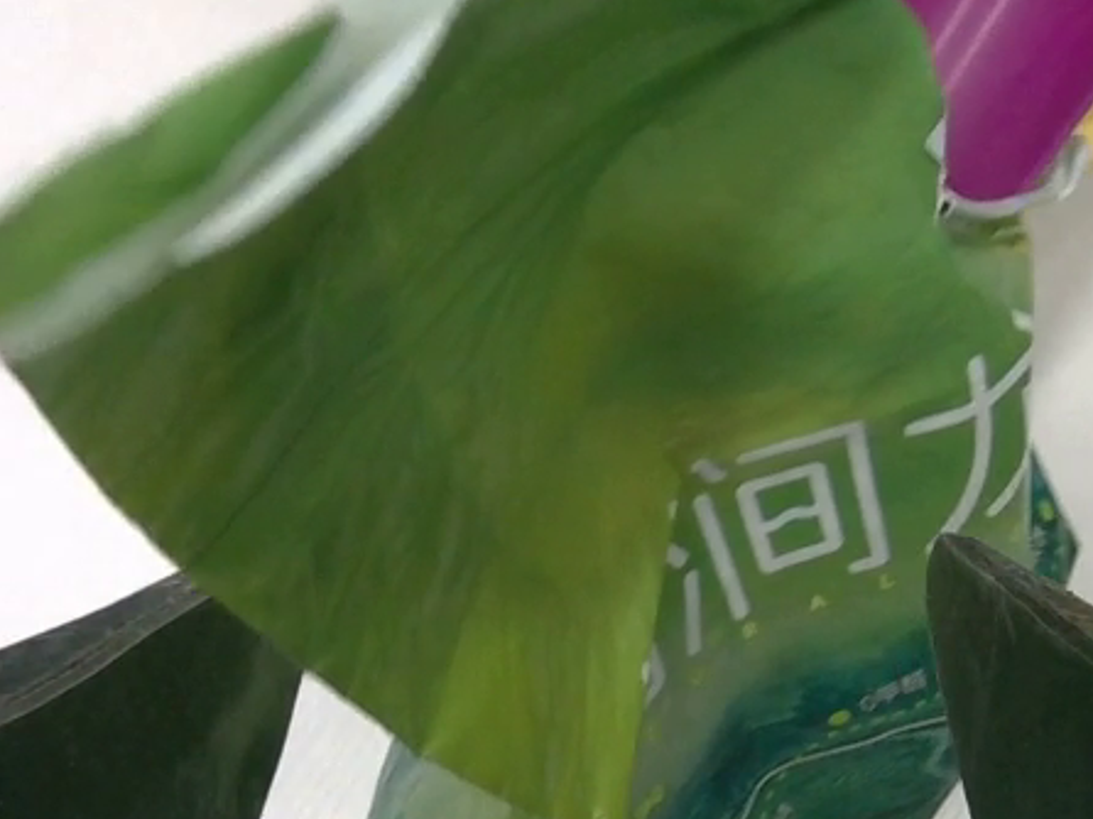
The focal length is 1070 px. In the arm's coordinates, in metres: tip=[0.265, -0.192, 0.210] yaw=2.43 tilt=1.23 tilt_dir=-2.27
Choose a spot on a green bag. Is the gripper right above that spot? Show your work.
Green bag: at (508, 332)
Going straight down, the gripper lands at: (622, 549)
Offset right in the image ≈ -0.009 m
Offset up in the image ≈ 0.015 m
Image right, in the arm's axes = (cos(yaw), sin(yaw)) = (cos(2.43), sin(2.43)) = (-0.757, 0.653)
Image up, in the arm's axes = (-sin(yaw), cos(yaw)) = (-0.653, -0.757)
Move = offset right * image right + offset up * image up = -0.009 * (-0.757, 0.653) + 0.015 * (-0.653, -0.757) = (-0.003, -0.017) m
Target = tip + move = (0.265, -0.192) + (-0.003, -0.017) = (0.262, -0.209) m
Length of the move = sqrt((-0.003)^2 + (-0.017)^2) = 0.017 m
Lined up (within 0.02 m)? 0.017 < 0.02, so yes
